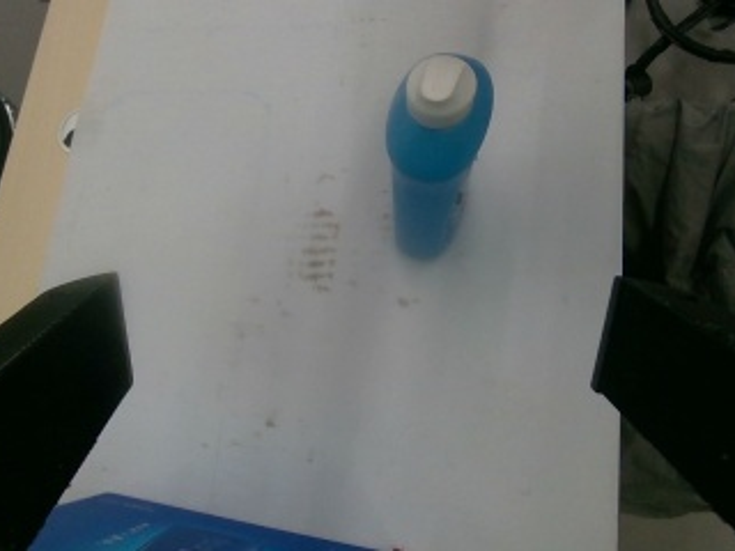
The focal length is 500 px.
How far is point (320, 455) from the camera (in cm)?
39.1
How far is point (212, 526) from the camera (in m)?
0.367
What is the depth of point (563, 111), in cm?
41.7
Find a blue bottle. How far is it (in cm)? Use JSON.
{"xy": [439, 113], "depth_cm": 23.2}
